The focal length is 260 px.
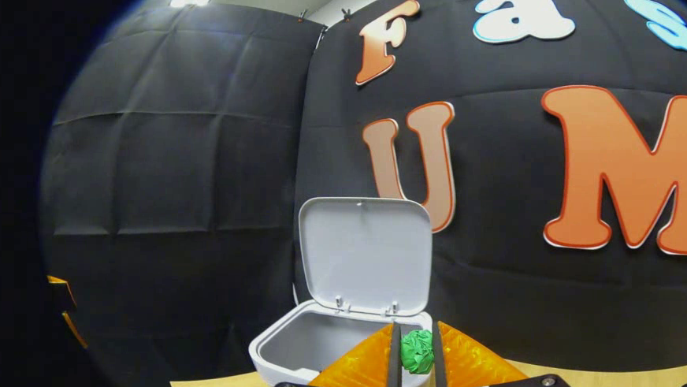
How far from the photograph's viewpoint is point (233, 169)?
2.467 feet

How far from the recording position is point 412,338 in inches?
4.53

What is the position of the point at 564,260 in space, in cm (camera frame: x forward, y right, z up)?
(28.1, 35.6, -12.2)

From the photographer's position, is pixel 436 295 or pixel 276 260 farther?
pixel 276 260

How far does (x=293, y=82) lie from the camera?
2.748 ft

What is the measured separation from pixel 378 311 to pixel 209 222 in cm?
64.3

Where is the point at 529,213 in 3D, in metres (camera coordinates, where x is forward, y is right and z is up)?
(0.336, 0.307, -0.033)

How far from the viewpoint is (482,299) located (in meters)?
0.418

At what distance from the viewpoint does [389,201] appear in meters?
0.318

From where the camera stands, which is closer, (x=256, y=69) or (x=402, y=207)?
(x=402, y=207)

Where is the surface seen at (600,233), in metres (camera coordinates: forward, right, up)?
(0.226, 0.382, -0.062)

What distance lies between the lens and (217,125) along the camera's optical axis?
29.40 inches

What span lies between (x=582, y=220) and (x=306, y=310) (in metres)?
0.464

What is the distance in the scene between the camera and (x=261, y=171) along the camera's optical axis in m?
0.744

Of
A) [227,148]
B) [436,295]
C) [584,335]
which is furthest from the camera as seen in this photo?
[227,148]

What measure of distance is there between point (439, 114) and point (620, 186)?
0.353 metres

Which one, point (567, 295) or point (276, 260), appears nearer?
point (567, 295)

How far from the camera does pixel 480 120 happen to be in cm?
40.4

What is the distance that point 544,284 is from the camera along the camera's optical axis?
1.017 ft

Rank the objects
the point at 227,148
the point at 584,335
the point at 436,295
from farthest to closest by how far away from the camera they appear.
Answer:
the point at 227,148 > the point at 436,295 > the point at 584,335

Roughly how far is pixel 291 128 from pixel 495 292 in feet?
2.675

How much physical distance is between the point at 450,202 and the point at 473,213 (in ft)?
0.180

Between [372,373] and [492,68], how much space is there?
0.549 m
